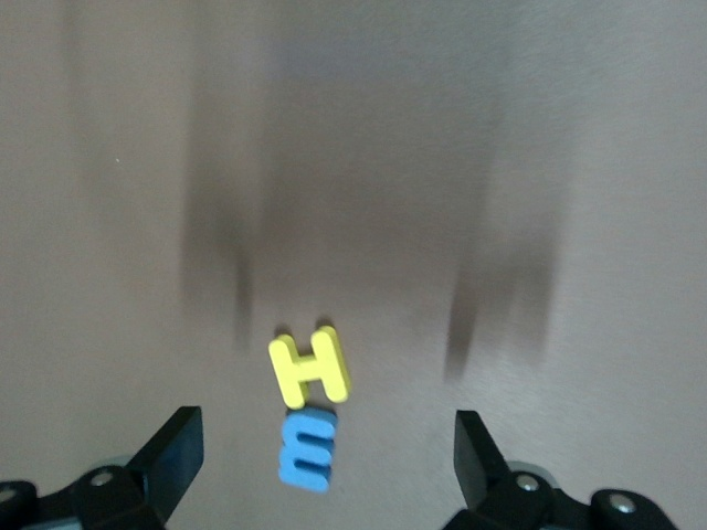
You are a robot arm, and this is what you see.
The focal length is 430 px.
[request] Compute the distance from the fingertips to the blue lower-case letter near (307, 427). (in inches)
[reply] roughly 1.2 inches
